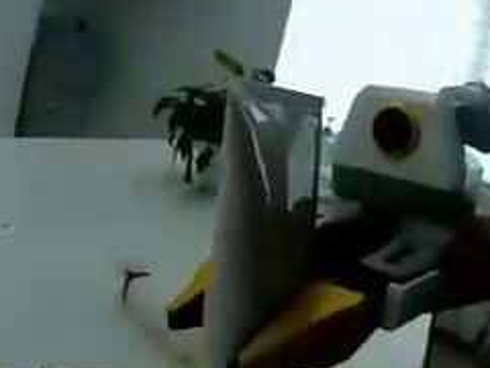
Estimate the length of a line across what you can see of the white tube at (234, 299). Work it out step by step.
True size ≈ 2.8 cm
Endpoints: (205, 296), (288, 306)
Size in the image = sqrt((288 - 205)^2 + (306 - 296)^2) = 84 px
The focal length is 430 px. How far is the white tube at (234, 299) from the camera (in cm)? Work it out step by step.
Distance = focal length * true size / size in the image = 430 * 2.8 / 84 = 14.3 cm
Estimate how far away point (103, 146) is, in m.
1.383
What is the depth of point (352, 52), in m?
2.475
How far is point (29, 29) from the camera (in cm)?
278.9
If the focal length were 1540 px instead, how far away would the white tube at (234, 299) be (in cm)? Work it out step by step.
Distance = focal length * true size / size in the image = 1540 * 2.8 / 84 = 51.3 cm
